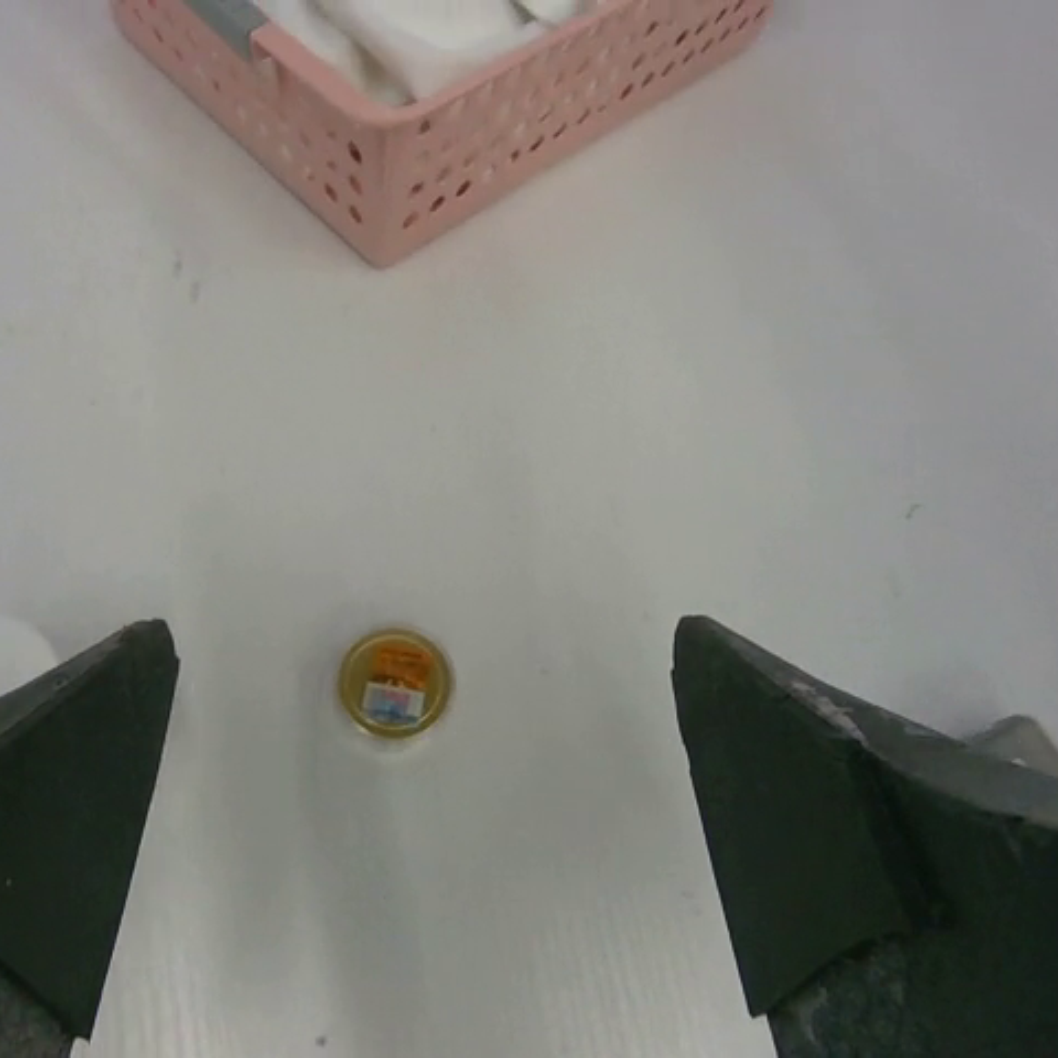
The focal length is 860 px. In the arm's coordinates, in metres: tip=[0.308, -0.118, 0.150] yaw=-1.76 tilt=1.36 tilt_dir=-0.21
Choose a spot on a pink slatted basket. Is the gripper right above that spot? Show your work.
Pink slatted basket: pixel (389, 175)
Spot straight below the gripper: (378, 786)
Error right in the picture: about -0.004 m
Error up in the picture: about 0.201 m
Picture right, in the arm's axes = (cos(yaw), sin(yaw)) = (cos(-1.76), sin(-1.76)) = (-0.188, -0.982)
Picture up, in the arm's axes = (-sin(yaw), cos(yaw)) = (0.982, -0.188)
Move = error right * picture right + error up * picture up = -0.004 * (-0.188, -0.982) + 0.201 * (0.982, -0.188) = (0.198, -0.034) m
Goal = tip + move = (0.308, -0.118) + (0.198, -0.034) = (0.506, -0.152) m
Distance to move = sqrt(0.198^2 + (-0.034)^2) = 0.201 m
Lined up (within 0.02 m)? 0.201 >= 0.02, so no
